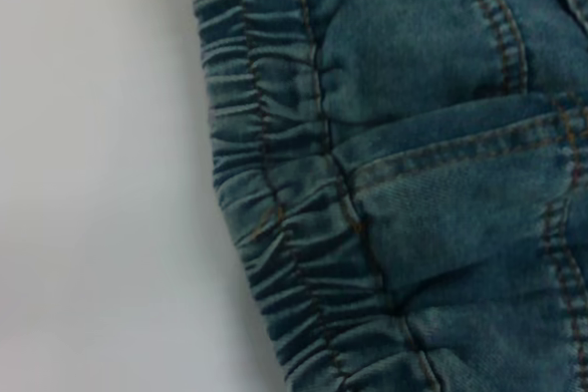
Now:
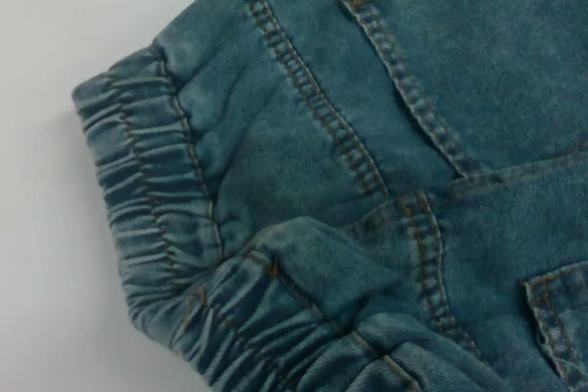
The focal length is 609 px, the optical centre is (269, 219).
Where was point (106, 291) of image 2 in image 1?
[187, 114]
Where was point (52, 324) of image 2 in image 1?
[125, 142]
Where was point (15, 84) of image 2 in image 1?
out of view
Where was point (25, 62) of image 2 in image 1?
out of view
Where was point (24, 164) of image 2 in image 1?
out of view
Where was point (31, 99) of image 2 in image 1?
out of view
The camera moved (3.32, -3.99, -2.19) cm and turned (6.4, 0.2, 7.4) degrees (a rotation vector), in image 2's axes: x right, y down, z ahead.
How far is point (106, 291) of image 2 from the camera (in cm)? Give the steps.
In image 1: (187, 114)
Lens distortion: small
With the camera's turn undone = (187, 114) rotated by (-6.4, -0.2, -7.4) degrees = (177, 194)
Shift in y = 194 - 291 = -97 px
Pixels from centre = 194 - 219 = -25 px
Depth = (focal length * move down - pixels from centre * move ahead) / shift = (609 * (-3.99) - (-25) * (-2.19)) / (-97) = (-2429.91 - 54.75) / (-97) = -2484.66 / (-97) = 25.6 cm
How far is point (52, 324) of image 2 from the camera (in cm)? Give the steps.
In image 1: (125, 142)
Lens distortion: small
With the camera's turn undone = (125, 142) rotated by (-6.4, -0.2, -7.4) degrees = (119, 229)
Shift in y = 229 - 324 = -95 px
Pixels from centre = 229 - 219 = 10 px
Depth = (focal length * move down - pixels from centre * move ahead) / shift = (609 * (-3.99) - 10 * (-2.19)) / (-95) = (-2429.91 - (-21.9)) / (-95) = -2408.01 / (-95) = 25.3 cm
